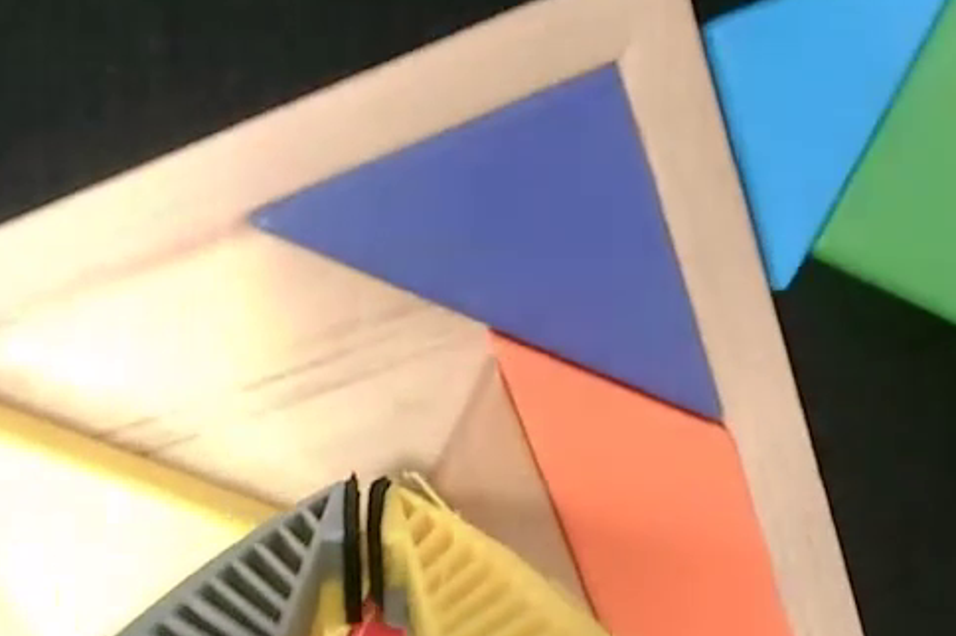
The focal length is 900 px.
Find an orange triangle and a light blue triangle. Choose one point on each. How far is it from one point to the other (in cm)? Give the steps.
Orange triangle: pixel (642, 502), depth ≈ 12.6 cm
Light blue triangle: pixel (818, 89), depth ≈ 10.8 cm
Difference across the image ≈ 5.5 cm
Depth difference = 12.6 - 10.8 = 1.8 cm
Straight-line distance = √(difference across the image² + depth difference²) = √(5.5² + 1.8²) = 5.8 cm
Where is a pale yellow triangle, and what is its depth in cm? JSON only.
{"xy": [48, 526], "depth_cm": 12.3}
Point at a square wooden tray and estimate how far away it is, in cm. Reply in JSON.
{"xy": [384, 99], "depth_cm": 10.8}
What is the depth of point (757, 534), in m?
0.128
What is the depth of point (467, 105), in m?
0.109
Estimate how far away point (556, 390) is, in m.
0.121
